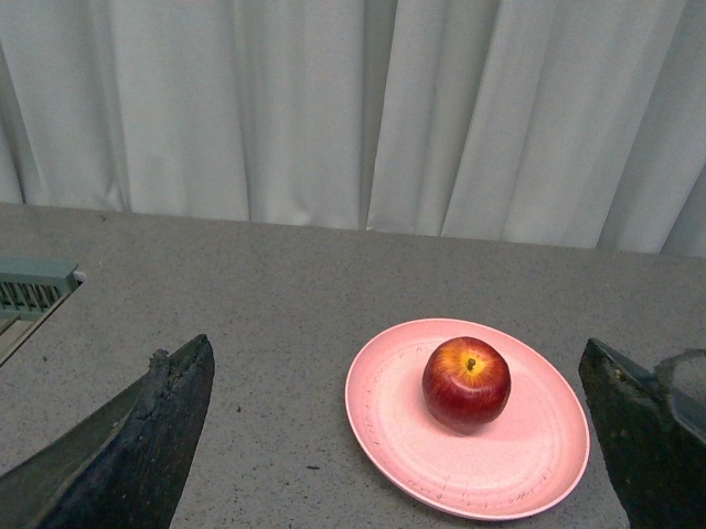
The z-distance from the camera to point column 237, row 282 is 60.3 centimeters.
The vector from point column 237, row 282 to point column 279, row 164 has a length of 21.8 centimeters.
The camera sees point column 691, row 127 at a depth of 63.5 centimeters.
